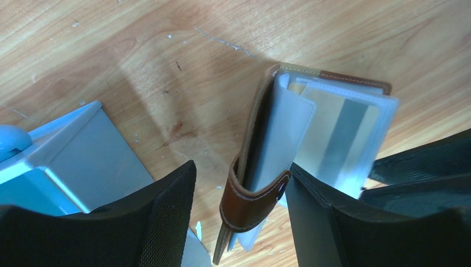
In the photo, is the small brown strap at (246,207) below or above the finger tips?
Below.
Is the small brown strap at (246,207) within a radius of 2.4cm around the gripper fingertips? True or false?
False.
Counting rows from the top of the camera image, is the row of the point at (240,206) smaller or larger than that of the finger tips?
Larger.
